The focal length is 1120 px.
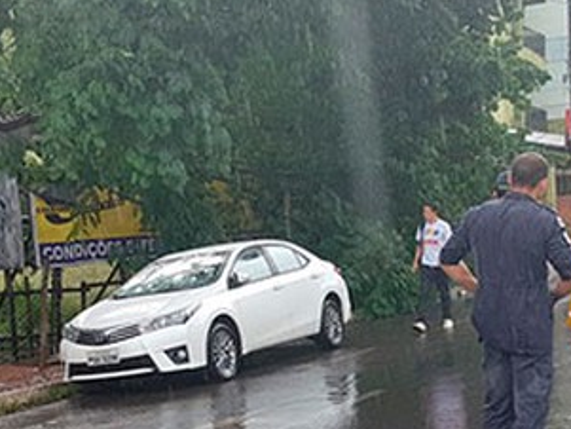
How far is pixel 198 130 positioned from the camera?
14017 mm

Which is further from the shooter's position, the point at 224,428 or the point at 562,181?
the point at 562,181

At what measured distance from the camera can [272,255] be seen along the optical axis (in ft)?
46.0

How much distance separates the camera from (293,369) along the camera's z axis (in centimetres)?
1303

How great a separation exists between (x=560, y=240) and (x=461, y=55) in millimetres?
14559

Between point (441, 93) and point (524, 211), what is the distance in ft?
48.0

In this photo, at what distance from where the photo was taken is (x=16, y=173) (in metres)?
15.0

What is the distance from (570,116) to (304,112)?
36.7 ft

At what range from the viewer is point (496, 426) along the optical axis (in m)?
6.05

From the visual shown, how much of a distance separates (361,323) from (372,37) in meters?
4.88

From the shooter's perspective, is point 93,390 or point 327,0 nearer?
point 93,390

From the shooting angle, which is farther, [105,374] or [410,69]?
[410,69]

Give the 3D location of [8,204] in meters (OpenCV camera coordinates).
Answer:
(-3.81, -0.13, 15.83)

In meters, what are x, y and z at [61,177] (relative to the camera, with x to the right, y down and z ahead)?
(-2.86, -0.47, 14.71)

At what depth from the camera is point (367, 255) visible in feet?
65.5

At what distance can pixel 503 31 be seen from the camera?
71.2ft

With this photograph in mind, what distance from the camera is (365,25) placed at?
1853 cm

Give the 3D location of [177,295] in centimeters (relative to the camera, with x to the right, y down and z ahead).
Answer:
(-120, 90, 1260)

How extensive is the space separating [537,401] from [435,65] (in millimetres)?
14590

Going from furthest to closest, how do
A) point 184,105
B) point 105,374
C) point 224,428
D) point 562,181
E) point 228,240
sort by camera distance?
1. point 562,181
2. point 228,240
3. point 184,105
4. point 105,374
5. point 224,428

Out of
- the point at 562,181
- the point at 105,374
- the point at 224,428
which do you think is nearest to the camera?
the point at 224,428

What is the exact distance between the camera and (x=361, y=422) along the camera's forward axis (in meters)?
9.08

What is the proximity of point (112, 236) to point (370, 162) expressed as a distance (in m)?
5.40
